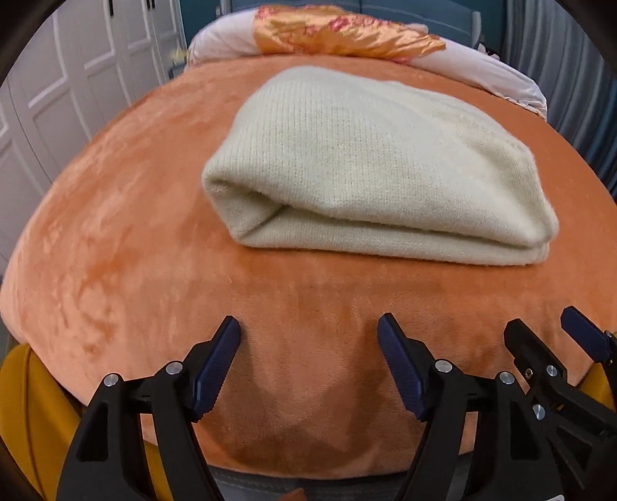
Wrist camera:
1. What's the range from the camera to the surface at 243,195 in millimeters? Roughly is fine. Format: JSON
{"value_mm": 116}
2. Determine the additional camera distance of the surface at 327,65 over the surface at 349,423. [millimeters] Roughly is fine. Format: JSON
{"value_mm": 410}
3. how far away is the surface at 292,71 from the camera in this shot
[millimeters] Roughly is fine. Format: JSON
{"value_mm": 146}
